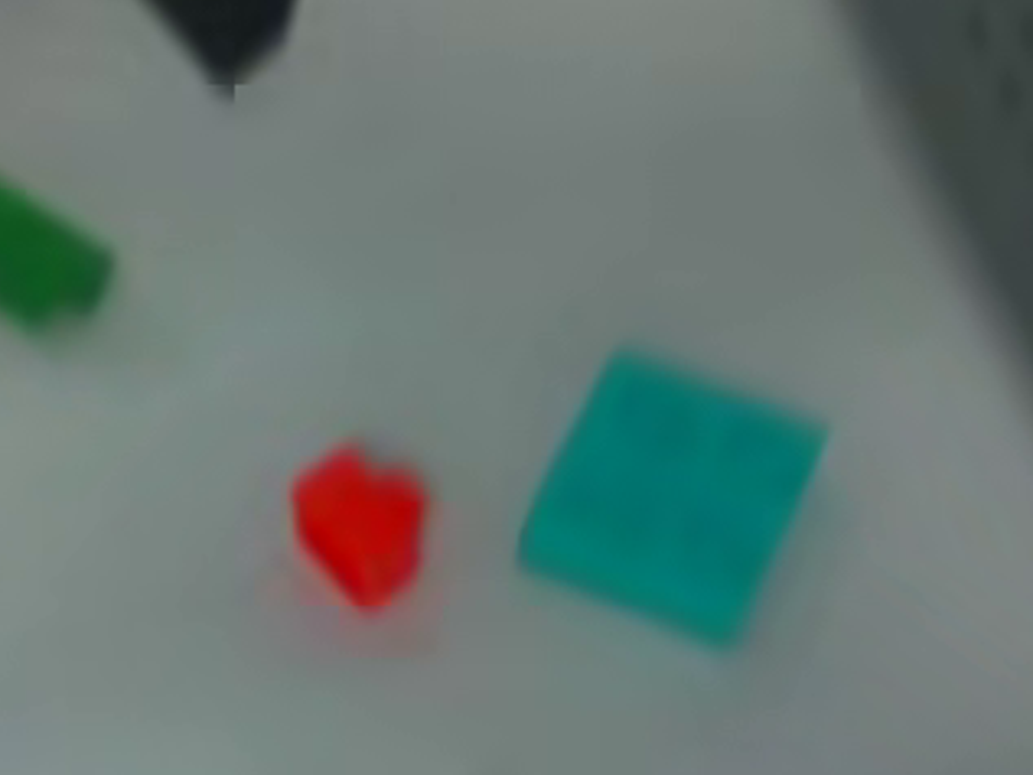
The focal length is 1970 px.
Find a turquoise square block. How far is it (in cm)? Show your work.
Pixel: (679, 477)
Opposite edges: (626, 605), (714, 384)
Size in pixels = √((714 - 626)² + (605 - 384)²) = 238 px
Real size ≈ 3.3 cm
Depth = focal length · real size / size in pixels = 1970 · 3.3 / 238 = 27.3 cm
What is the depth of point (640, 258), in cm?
28.9
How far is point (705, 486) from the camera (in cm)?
26.6
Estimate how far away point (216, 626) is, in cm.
27.5
